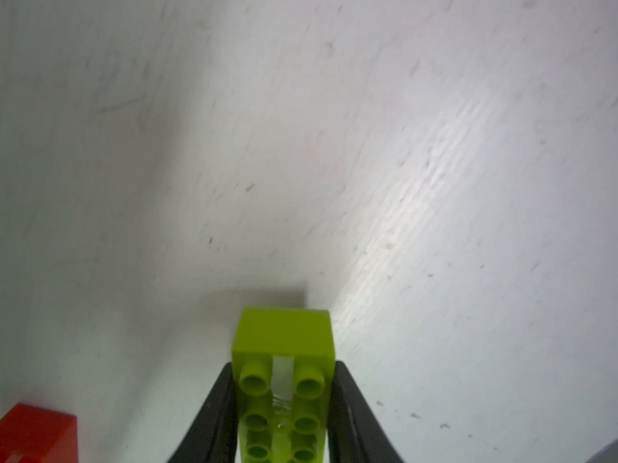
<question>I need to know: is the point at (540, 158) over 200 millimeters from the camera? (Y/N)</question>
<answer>N.</answer>
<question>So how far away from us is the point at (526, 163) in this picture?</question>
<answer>94 millimeters.</answer>
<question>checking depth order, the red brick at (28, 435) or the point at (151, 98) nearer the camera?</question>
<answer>The point at (151, 98).</answer>
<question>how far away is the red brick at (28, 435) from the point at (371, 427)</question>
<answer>165 millimeters.</answer>
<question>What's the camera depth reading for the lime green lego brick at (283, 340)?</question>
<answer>83 millimeters.</answer>
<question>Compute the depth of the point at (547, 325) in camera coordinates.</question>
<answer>115 millimeters.</answer>
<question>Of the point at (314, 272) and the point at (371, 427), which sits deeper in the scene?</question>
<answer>The point at (314, 272).</answer>
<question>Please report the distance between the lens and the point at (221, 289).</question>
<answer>106 millimeters.</answer>
